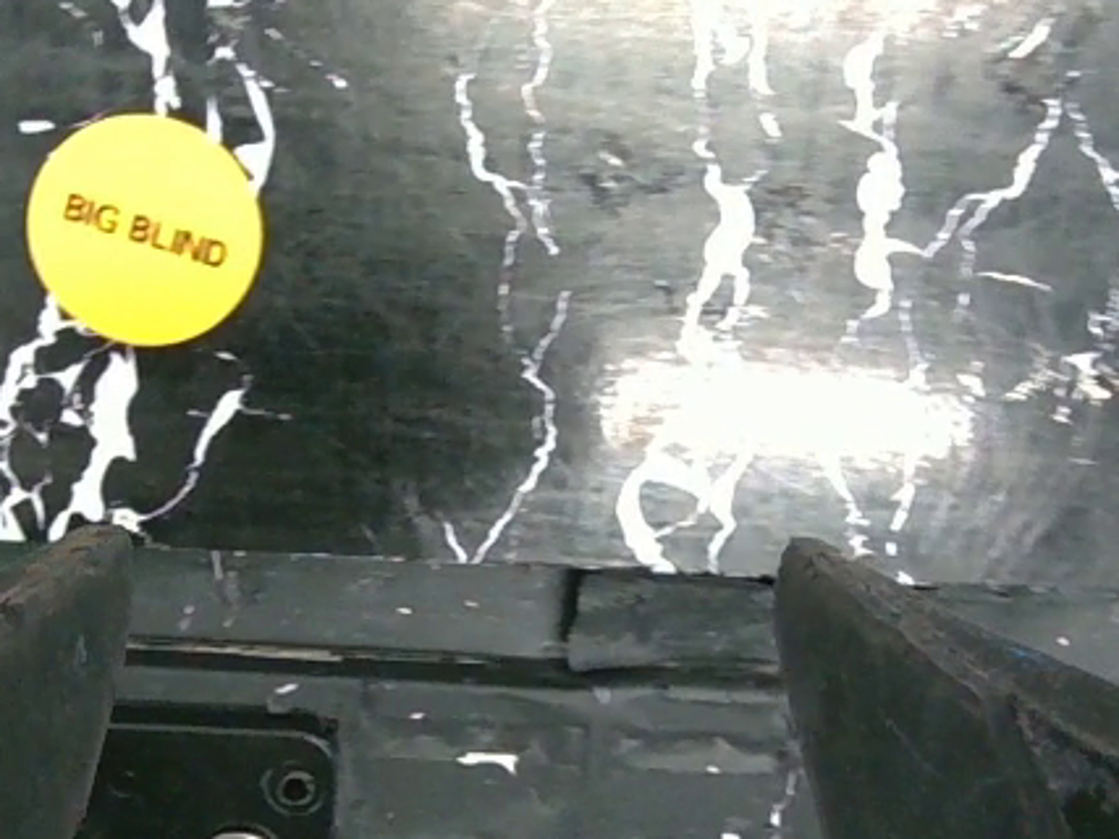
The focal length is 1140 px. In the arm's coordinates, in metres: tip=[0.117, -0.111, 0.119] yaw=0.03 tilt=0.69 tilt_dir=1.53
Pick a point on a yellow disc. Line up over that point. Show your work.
Yellow disc: pixel (145, 229)
Spot straight below the gripper: (425, 416)
Error right in the picture ≈ -0.059 m
Error up in the picture ≈ 0.041 m
Picture right, in the arm's axes = (cos(yaw), sin(yaw)) = (cos(0.03), sin(0.03)) = (1.000, 0.030)
Picture up, in the arm's axes = (-sin(yaw), cos(yaw)) = (-0.030, 1.000)
Move = error right × picture right + error up × picture up = -0.059 × (1.000, 0.030) + 0.041 × (-0.030, 1.000) = (-0.060, 0.039) m
New position = tip + move = (0.117, -0.111) + (-0.060, 0.039) = (0.057, -0.072) m
Distance to move = √((-0.060)² + 0.039²) = 0.072 m
Lined up to begin with (within 0.02 m)? 0.072 ≥ 0.02, so no
